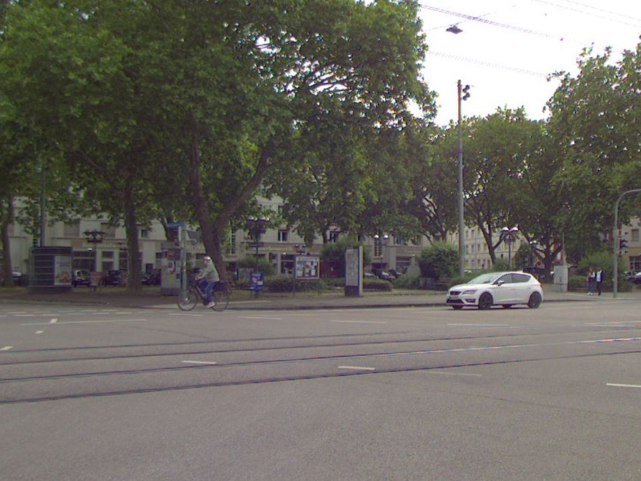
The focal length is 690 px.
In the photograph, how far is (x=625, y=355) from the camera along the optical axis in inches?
382

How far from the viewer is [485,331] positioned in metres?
13.2

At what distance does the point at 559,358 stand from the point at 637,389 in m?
2.06

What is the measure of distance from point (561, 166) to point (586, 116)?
5.21 m

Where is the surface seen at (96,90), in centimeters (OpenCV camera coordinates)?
(-943, -610, 2994)

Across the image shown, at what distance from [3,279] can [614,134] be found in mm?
53513

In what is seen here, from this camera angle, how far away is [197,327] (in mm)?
14370

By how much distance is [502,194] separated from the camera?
69.2 metres

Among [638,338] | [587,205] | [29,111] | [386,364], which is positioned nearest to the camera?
[386,364]

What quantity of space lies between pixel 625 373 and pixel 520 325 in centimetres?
622

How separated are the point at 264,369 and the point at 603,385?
400cm

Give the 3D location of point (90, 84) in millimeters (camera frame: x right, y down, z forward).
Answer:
(-8227, -5419, 25506)

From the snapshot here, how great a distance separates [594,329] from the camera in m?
13.3

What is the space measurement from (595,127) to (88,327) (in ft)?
215

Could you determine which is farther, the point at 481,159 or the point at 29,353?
the point at 481,159

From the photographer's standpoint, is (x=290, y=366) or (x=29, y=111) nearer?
(x=290, y=366)

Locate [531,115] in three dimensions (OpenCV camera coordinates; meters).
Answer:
(24.13, -13.70, 77.07)

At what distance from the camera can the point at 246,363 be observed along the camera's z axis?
8.91 metres

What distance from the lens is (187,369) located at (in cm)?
851

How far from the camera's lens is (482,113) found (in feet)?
245

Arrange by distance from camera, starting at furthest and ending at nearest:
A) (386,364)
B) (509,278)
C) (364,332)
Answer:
(509,278) → (364,332) → (386,364)

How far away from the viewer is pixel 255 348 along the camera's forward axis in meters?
10.7

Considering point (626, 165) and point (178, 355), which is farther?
point (626, 165)
